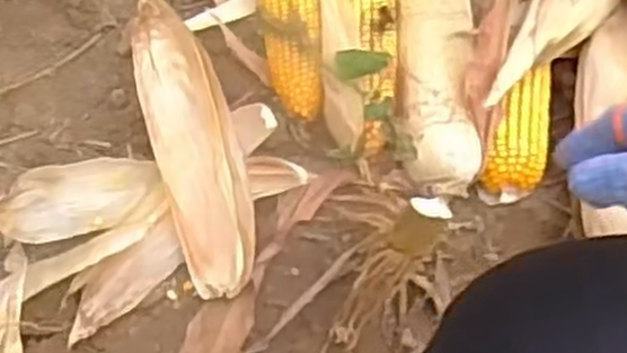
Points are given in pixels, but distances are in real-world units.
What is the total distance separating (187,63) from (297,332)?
0.219 m

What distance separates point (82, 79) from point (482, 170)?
12.76 inches

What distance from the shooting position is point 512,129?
710mm

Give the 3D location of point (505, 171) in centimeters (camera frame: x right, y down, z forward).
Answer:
(14.5, -0.4, 71.7)

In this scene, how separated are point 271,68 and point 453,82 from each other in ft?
0.459

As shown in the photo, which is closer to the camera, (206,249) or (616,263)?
(616,263)

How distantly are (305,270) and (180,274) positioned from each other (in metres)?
0.094

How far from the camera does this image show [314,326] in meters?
0.688

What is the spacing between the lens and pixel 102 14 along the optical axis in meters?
0.718

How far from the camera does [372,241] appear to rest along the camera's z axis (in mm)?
662

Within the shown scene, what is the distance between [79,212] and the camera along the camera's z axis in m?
0.654

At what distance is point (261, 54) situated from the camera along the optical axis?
718mm

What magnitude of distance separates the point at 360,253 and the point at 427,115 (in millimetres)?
117

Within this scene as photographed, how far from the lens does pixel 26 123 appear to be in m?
0.699

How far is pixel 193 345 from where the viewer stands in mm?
652

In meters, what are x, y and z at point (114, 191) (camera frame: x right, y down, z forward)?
(-0.151, 0.011, 0.665)

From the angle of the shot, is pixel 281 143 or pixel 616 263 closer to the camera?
pixel 616 263

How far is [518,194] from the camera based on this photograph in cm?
72.8

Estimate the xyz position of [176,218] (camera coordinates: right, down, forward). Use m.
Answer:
(-0.102, 0.031, 0.659)

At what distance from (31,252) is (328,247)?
229mm
